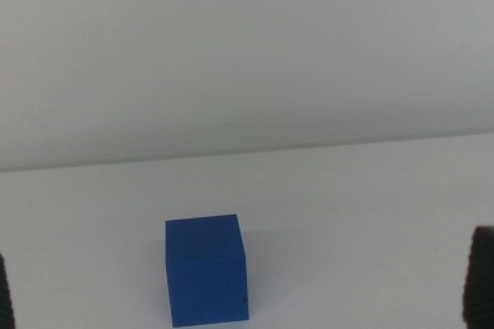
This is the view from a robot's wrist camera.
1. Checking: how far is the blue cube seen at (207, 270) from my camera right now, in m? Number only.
0.354
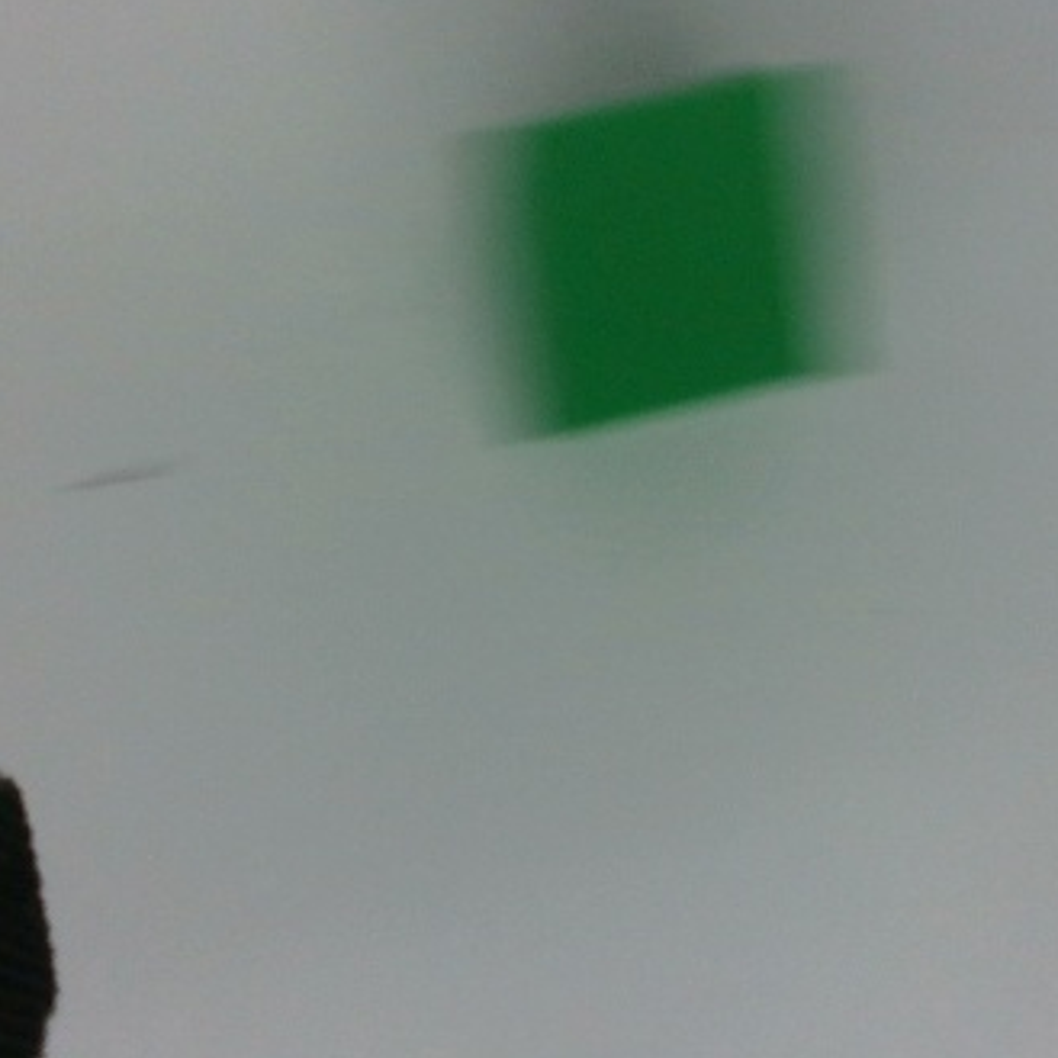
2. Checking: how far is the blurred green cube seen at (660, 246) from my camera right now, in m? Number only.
0.225
